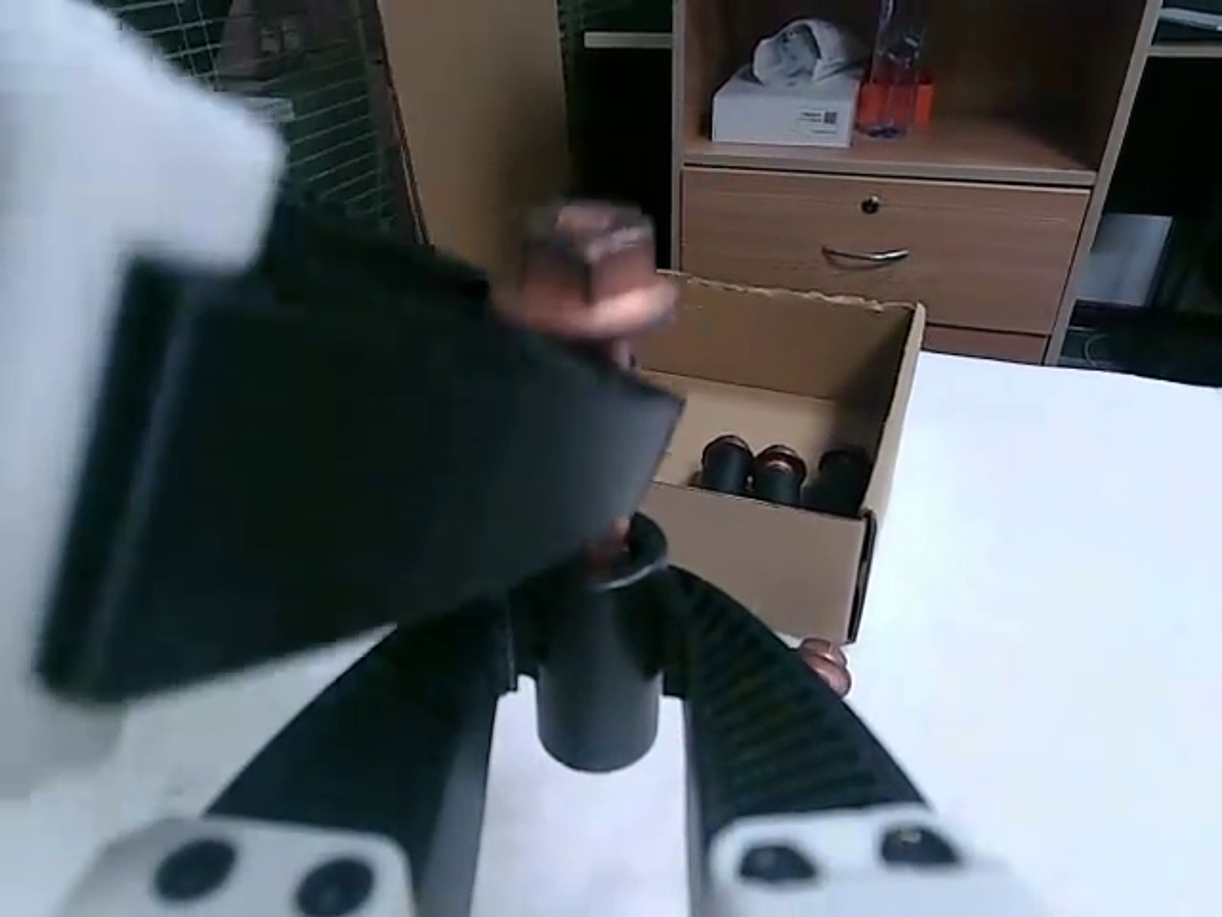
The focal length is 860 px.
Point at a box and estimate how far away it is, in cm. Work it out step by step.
Location: (753, 113)
Edge pixels: (713, 106), (854, 109)
Apparent size = √((854 - 713)² + (109 - 106)²) = 141 px
Real size ≈ 18.9 cm
Depth = focal length · real size / apparent size = 860 · 18.9 / 141 = 115.3 cm
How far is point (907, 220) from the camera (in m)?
1.098
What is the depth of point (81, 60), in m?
0.046
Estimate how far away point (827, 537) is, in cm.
25.1
